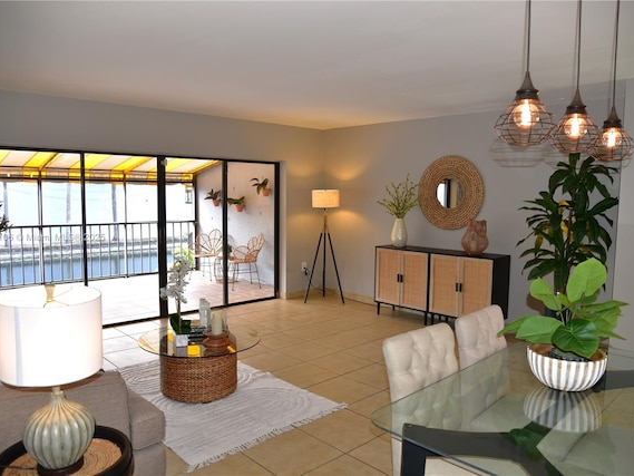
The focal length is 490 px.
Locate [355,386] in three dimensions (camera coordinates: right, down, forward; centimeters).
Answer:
(34, 128, 421)

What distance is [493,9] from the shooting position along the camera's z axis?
8.55 feet

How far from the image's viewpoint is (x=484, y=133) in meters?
5.85

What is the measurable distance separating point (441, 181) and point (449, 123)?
0.74m

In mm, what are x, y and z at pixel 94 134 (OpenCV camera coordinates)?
(-2485, -1156, 5438)

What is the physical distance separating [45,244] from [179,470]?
3.89 meters

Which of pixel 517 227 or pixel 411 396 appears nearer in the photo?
pixel 411 396

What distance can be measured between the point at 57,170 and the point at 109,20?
3257 millimetres

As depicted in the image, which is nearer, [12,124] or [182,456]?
[182,456]

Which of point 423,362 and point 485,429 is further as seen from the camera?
point 423,362

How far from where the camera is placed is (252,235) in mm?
7535

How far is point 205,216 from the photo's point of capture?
7.07m

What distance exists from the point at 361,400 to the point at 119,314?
3.66 metres

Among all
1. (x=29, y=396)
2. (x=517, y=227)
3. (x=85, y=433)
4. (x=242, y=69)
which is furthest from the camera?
(x=517, y=227)

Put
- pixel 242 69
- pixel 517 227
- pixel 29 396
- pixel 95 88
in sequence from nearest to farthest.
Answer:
pixel 29 396 < pixel 242 69 < pixel 95 88 < pixel 517 227

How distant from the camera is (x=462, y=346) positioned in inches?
109

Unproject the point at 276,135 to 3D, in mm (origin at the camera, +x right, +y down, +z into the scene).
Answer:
(-590, -1509, 7166)

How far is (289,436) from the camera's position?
3335 mm

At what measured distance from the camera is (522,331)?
215 centimetres

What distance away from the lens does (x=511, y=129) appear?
16.7 feet

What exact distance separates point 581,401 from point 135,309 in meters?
5.50

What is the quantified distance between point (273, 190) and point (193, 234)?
1378mm

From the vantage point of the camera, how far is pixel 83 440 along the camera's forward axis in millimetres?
1784
